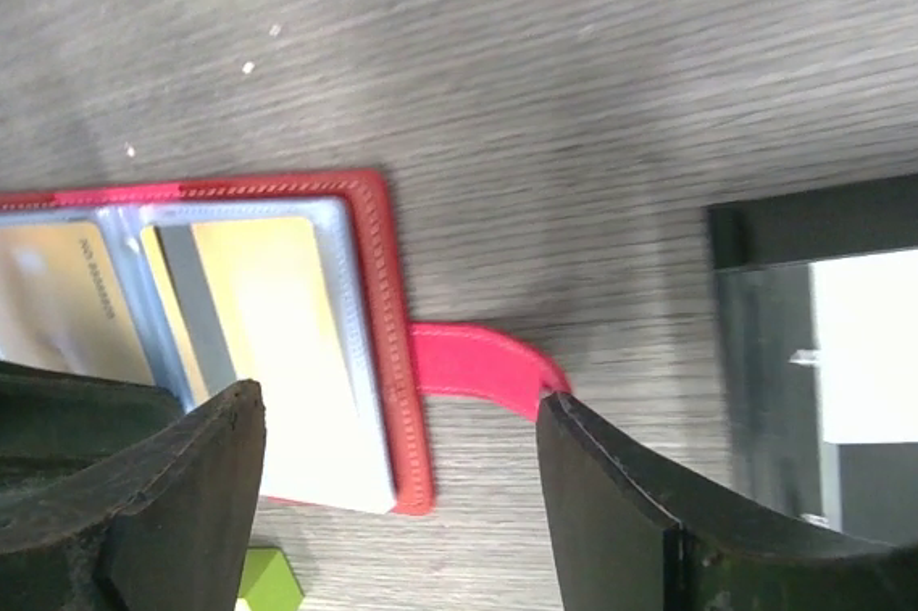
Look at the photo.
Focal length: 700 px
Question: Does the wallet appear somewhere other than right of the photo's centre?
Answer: yes

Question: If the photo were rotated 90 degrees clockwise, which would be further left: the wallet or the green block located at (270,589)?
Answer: the green block

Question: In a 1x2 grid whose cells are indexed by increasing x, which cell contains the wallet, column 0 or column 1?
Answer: column 0

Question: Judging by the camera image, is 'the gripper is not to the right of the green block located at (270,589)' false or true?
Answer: false

